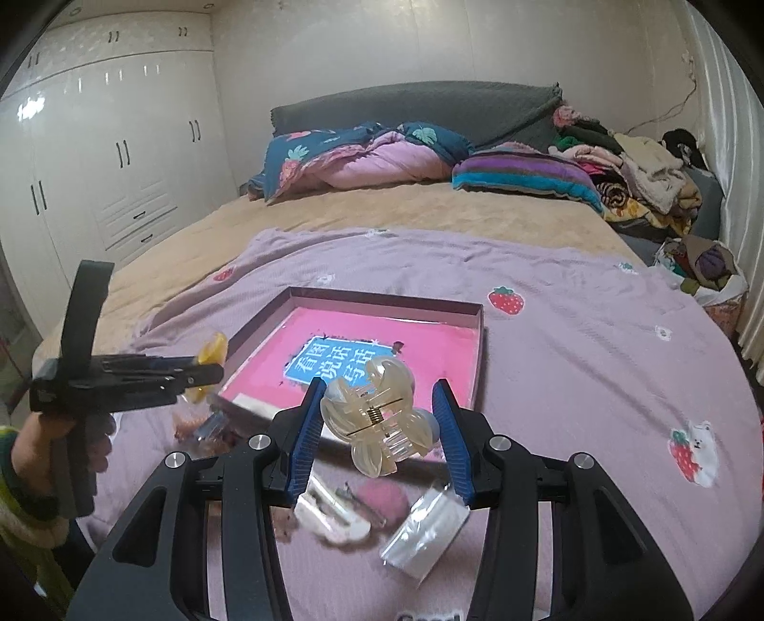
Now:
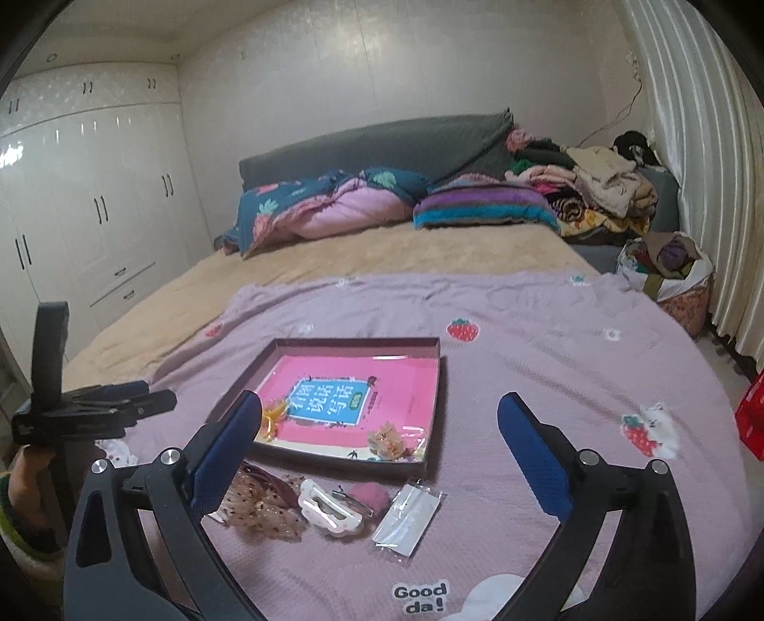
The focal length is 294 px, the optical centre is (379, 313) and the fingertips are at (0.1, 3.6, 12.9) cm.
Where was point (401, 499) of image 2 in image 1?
[423, 508]
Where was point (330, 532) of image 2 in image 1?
[327, 539]
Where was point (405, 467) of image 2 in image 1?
[432, 466]
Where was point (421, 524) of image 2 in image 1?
[442, 541]
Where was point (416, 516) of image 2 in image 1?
[438, 530]
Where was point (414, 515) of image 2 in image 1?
[435, 529]
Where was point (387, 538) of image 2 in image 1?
[398, 554]
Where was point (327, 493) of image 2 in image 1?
[329, 490]
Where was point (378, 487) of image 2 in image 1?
[395, 490]
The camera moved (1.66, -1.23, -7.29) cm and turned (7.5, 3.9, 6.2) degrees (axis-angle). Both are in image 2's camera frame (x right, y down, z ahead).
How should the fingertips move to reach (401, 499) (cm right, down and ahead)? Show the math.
Same point in image 1: (423, 508)
Lens distortion: large, but it mostly cancels out here
With the camera's turn undone = (423, 508) rotated by (-7.5, -3.9, -6.2) degrees = (431, 561)
Shift in y = 561 - 499 = 62 px
Pixels from centre = 561 - 313 = 248 px
Depth = (focal length * move down - pixels from centre * move ahead) / shift = (294 * (-1.23) - 248 * (-7.29)) / 62 = (-361.62 - (-1807.92)) / 62 = 1446.3 / 62 = 23.3 cm
Right of the camera ~ 2.1 cm
Down from the camera ~ 17.2 cm
Offset = (right, down, depth) - fingertips = (2.1, 17.2, 23.3) - (0.1, 3.6, 12.9) = (2.0, 13.6, 10.4) cm
Would closing now pinch that exact spot? no
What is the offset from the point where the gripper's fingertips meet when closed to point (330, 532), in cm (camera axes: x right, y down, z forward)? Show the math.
Same point in image 1: (327, 539)
Lens distortion: large, but it mostly cancels out here
With the camera's turn undone = (327, 539) rotated by (-7.5, -3.9, -6.2) degrees = (329, 617)
Shift in y = 617 - 532 = 85 px
Pixels from centre = 617 - 313 = 304 px
Depth = (focal length * move down - pixels from centre * move ahead) / shift = (294 * (-1.23) - 304 * (-7.29)) / 85 = (-361.62 - (-2216.16)) / 85 = 1854.54 / 85 = 21.8 cm
Right of the camera ~ -4.7 cm
Down from the camera ~ 20.6 cm
Offset = (right, down, depth) - fingertips = (-4.7, 20.6, 21.8) - (0.1, 3.6, 12.9) = (-4.8, 17.0, 8.9) cm
Would closing now pinch that exact spot? no
